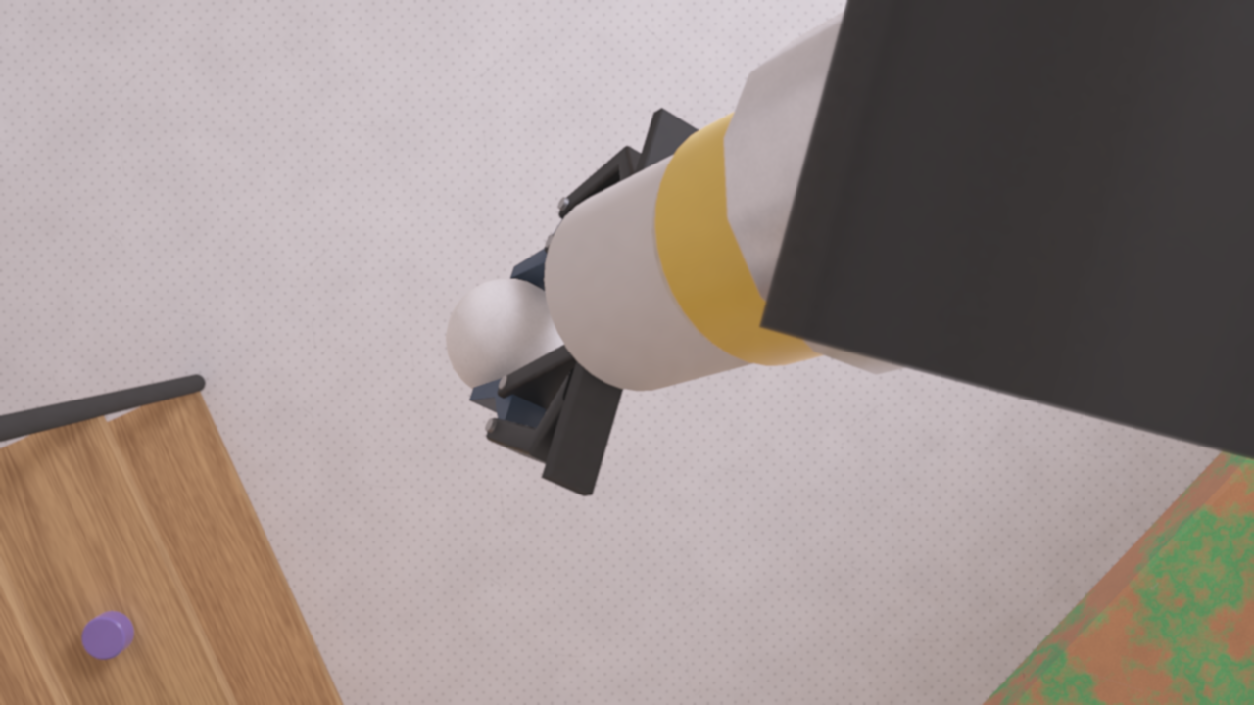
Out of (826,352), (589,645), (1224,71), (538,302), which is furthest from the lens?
(589,645)

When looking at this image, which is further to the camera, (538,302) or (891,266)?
(538,302)

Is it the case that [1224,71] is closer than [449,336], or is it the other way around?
[1224,71]

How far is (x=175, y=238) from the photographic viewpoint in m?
1.381

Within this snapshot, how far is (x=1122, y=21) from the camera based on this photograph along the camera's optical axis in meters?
0.217

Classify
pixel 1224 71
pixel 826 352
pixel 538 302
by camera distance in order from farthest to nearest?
pixel 538 302 → pixel 826 352 → pixel 1224 71

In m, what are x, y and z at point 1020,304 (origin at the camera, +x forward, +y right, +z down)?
(0.221, 0.064, -0.008)

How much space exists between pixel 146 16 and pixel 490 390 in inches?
42.19

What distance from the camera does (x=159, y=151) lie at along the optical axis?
137.7cm

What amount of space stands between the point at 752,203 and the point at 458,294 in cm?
110.6

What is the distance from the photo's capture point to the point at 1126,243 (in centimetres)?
21.6

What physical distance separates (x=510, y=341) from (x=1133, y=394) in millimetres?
270

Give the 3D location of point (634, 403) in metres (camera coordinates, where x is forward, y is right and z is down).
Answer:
(1.389, 0.007, 0.052)

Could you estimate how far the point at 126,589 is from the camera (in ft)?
3.696

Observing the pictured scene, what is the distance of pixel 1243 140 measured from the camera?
0.707 ft

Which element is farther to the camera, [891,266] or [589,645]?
[589,645]

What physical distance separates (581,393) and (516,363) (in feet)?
0.224

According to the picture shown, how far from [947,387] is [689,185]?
110.3cm

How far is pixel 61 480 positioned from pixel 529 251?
0.495 meters

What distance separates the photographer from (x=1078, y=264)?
8.55 inches

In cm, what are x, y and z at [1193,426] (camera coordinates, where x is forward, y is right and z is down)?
(21.8, 9.1, 1.2)

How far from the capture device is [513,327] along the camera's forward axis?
0.460 m

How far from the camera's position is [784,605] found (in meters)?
1.399
